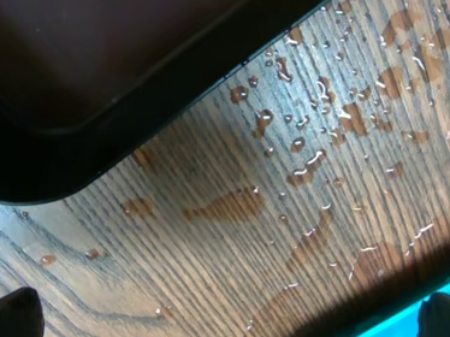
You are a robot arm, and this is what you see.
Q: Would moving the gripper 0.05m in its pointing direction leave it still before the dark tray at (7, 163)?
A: Nope.
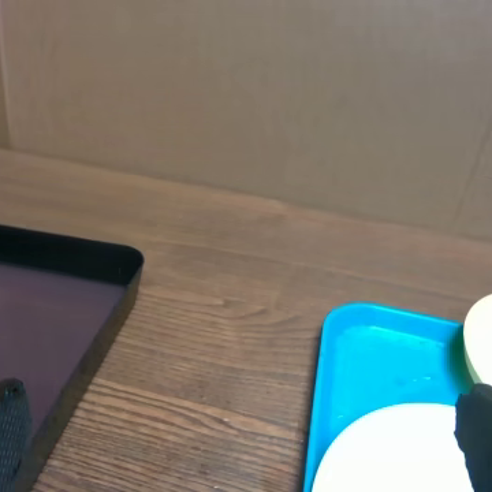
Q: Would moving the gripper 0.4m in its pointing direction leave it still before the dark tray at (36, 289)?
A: Nope.
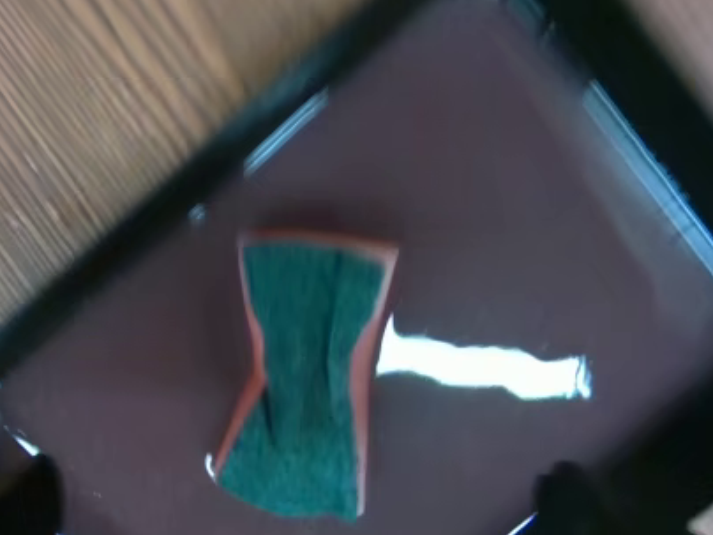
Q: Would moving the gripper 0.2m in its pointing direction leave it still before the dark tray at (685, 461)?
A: Nope.
